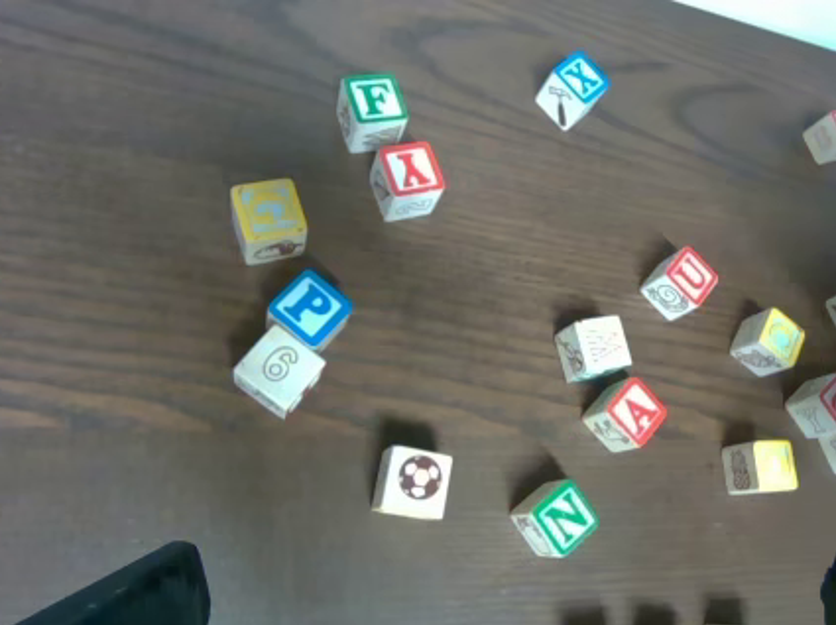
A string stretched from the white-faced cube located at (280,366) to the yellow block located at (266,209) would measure 0.079 meters.
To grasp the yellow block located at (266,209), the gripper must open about 0.030 meters.
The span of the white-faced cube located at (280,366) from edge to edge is 0.030 meters.
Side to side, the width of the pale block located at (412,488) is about 0.033 meters.
